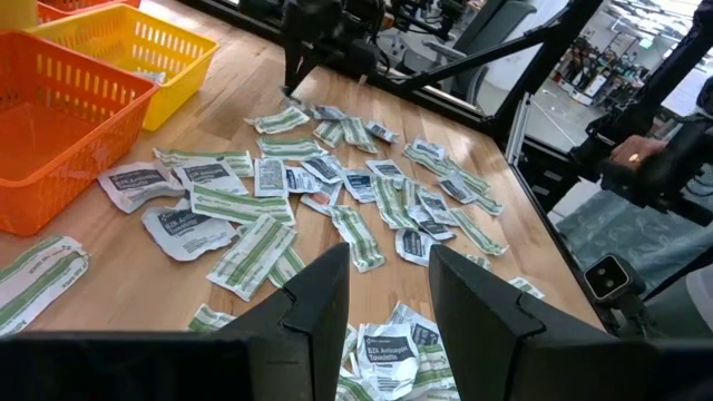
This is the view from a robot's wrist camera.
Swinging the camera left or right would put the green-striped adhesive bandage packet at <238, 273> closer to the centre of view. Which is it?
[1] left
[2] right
[1] left
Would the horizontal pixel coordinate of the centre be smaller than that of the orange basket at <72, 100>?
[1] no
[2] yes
[1] no
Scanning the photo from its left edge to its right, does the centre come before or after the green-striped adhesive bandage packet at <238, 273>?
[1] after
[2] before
[1] after
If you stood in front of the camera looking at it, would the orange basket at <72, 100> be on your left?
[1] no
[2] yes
[1] no
